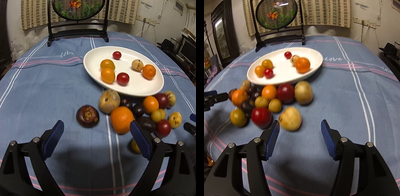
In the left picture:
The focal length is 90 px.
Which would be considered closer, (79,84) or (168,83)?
(79,84)

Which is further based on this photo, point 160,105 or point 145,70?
point 145,70

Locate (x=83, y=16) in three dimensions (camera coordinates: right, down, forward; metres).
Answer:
(-0.085, -0.471, 0.376)

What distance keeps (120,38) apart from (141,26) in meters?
0.835

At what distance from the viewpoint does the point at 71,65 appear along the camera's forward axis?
10.91 inches

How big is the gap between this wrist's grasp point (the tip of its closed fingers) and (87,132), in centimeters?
4.3

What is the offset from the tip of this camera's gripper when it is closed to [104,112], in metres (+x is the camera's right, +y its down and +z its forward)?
(0.014, -0.004, 0.047)

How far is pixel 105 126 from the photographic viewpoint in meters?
0.168

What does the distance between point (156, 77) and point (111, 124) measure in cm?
22.4

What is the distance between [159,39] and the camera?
1.022 m

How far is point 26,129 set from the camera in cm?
14.0

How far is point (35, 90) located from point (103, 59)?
241 millimetres

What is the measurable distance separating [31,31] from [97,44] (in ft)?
3.749

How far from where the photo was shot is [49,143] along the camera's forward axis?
0.070m

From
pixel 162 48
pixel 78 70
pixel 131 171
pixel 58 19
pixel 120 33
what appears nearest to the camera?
pixel 131 171

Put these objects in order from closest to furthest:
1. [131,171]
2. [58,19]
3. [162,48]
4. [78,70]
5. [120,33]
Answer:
[131,171] → [78,70] → [120,33] → [58,19] → [162,48]

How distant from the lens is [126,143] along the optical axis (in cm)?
14.9

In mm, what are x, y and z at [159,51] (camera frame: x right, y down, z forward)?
(416, -310, 467)

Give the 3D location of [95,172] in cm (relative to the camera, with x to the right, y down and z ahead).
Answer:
(-0.4, 11.7, 11.0)

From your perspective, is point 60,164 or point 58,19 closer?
point 60,164

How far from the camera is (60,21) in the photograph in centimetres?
70.5

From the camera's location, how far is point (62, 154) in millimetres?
125

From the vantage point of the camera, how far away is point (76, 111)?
18.2 cm

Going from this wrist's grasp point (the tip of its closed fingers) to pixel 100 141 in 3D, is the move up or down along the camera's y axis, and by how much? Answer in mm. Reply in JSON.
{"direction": "down", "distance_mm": 44}

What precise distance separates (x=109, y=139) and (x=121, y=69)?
0.715ft

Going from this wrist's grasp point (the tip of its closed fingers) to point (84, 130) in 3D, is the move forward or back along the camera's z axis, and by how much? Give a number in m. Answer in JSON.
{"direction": "forward", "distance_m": 0.028}

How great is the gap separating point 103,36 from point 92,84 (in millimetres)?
446
